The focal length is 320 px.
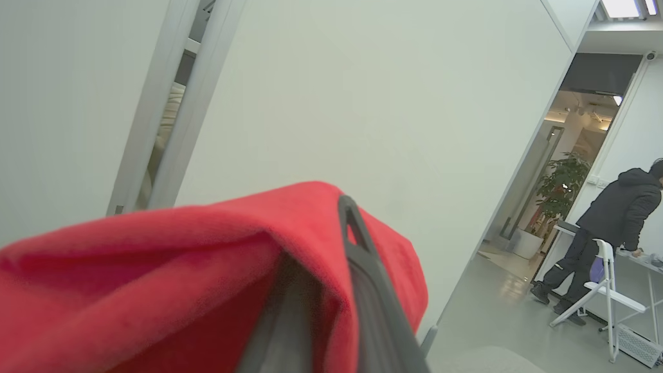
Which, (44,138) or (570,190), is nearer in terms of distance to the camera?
(44,138)

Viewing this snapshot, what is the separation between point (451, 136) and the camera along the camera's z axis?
795 mm

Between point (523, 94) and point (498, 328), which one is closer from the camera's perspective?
point (523, 94)

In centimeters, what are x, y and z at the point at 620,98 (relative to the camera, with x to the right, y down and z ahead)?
(259.8, -79.0, 293.6)

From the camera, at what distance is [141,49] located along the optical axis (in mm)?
432

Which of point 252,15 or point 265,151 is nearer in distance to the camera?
point 252,15

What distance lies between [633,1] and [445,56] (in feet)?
9.791

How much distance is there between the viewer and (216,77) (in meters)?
0.494

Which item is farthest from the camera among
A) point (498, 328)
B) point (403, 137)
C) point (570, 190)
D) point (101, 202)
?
point (570, 190)

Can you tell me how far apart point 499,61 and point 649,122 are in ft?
9.800

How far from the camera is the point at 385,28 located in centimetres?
59.5

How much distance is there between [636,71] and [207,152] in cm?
381.9

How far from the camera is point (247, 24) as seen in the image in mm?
487

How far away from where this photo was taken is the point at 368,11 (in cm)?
56.6

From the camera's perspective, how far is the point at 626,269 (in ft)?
8.288

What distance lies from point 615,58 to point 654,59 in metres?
0.306

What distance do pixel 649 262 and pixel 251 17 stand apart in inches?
120.70

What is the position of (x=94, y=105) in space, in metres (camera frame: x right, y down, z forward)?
(-0.320, -0.110, 0.425)

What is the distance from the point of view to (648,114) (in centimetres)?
272.8

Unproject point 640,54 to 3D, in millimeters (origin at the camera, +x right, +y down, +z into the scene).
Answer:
(2694, -1148, 2830)

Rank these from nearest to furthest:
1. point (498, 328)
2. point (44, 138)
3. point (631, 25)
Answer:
point (44, 138), point (498, 328), point (631, 25)

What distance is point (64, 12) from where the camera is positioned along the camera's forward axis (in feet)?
1.229

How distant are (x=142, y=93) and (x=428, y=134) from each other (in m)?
0.574
